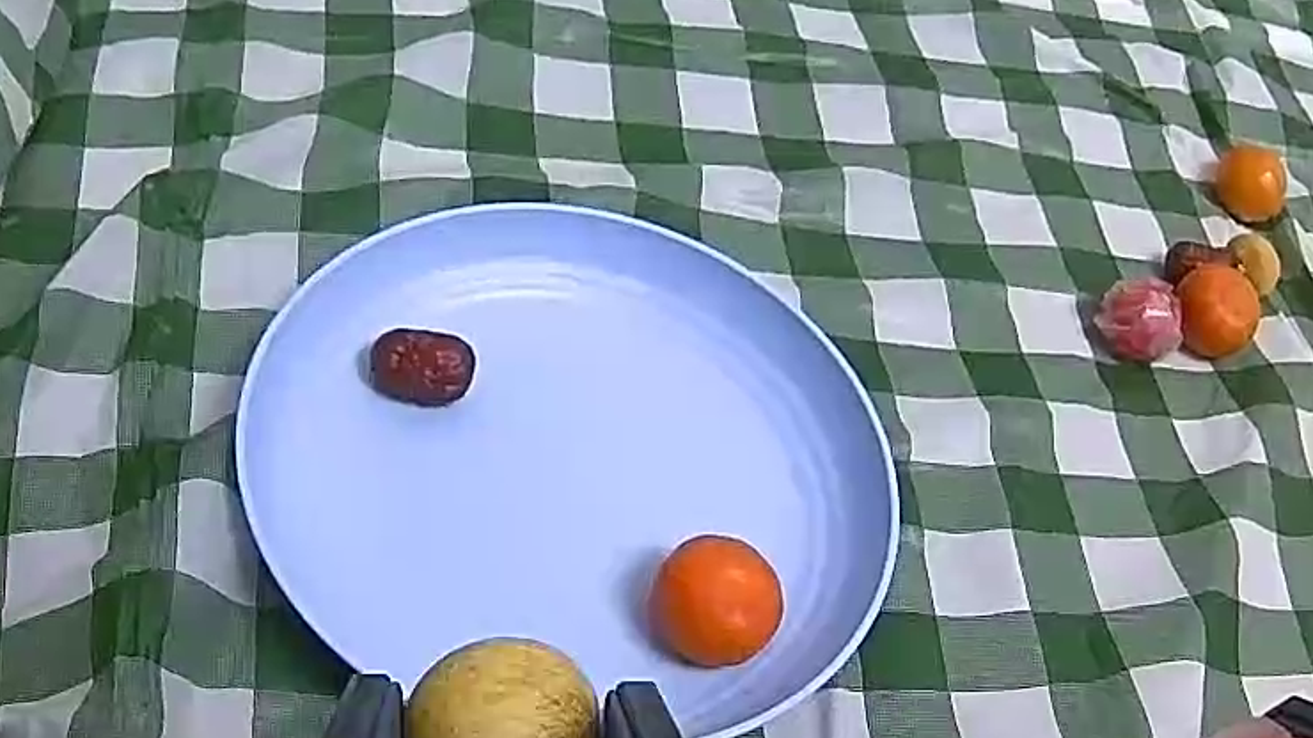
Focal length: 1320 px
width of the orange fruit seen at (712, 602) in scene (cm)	3.7
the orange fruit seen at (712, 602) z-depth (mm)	356
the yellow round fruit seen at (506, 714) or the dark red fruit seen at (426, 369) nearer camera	yellow round fruit
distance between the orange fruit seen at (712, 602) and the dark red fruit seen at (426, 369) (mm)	113
